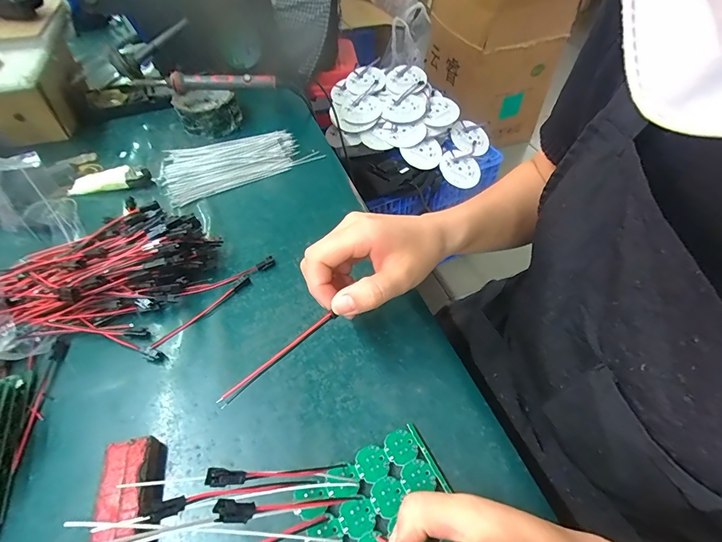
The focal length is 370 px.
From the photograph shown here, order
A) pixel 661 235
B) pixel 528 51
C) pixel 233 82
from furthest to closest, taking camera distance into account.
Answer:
pixel 528 51 > pixel 233 82 > pixel 661 235

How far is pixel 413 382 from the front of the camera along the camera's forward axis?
294mm

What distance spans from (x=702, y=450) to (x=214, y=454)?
0.974ft

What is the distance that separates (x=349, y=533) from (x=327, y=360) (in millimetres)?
119

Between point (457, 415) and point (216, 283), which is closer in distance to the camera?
point (457, 415)

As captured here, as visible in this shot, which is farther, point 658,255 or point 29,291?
point 29,291

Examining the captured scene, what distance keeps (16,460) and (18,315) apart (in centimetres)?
11.9

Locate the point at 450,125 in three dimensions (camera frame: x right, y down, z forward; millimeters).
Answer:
(247, -403, 1037)

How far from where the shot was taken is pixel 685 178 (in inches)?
7.51

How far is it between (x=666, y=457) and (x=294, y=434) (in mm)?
239

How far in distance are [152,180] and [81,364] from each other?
23.7 centimetres

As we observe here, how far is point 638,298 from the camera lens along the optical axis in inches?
8.20

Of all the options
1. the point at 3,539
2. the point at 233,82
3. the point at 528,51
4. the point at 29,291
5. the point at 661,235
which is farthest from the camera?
the point at 528,51

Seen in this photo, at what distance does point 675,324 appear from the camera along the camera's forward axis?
18.8 cm

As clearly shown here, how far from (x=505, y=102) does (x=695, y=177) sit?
1.57 metres

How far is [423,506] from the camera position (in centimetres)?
20.4

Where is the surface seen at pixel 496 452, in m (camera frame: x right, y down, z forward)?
(0.094, 0.127, 0.261)

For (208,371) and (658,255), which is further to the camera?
(208,371)

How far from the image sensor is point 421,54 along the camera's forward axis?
181.8 cm

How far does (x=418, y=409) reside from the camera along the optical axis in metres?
0.28

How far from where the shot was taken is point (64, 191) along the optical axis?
0.44m

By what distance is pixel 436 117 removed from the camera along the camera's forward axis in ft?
3.41

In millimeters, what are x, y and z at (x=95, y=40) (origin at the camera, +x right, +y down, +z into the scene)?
(-503, -437, 708)
